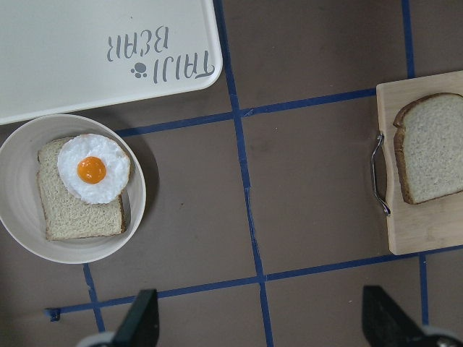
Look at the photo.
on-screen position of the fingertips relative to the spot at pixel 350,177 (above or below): below
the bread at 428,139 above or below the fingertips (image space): above
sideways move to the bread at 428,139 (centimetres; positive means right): 24.1
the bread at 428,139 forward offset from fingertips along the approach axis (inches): 11.3
